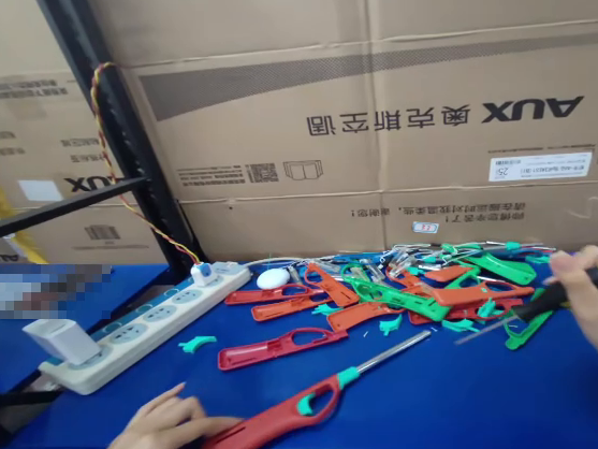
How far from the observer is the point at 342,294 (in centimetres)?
51.1

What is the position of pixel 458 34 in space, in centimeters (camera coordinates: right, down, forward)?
(19.9, -31.5, 39.8)

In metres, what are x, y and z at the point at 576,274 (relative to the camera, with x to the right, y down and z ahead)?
(0.183, 0.044, 0.200)

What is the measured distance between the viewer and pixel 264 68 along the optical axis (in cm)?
48.7

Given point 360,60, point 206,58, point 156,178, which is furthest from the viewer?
point 156,178

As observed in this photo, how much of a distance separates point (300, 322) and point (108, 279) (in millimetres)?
440

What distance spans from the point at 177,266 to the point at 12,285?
269 millimetres

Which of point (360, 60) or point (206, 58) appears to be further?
point (206, 58)

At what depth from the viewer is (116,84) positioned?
1.789 feet

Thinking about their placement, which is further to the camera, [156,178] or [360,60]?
[156,178]

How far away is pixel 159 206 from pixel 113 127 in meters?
0.177

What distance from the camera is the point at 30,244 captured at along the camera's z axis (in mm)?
814

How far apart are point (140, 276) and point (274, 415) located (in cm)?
48.3

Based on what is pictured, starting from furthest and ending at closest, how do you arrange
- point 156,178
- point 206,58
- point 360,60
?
1. point 156,178
2. point 206,58
3. point 360,60

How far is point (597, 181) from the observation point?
1.510 ft

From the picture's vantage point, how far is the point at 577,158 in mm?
448

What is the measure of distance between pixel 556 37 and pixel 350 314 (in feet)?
1.760

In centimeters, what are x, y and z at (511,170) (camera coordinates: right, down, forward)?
(32.7, -10.9, 47.9)

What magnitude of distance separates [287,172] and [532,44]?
0.402 meters

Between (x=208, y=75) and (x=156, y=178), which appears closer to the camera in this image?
(x=208, y=75)

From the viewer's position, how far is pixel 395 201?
1.833ft

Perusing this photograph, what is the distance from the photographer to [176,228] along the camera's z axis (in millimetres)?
685

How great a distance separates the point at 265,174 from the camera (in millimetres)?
576
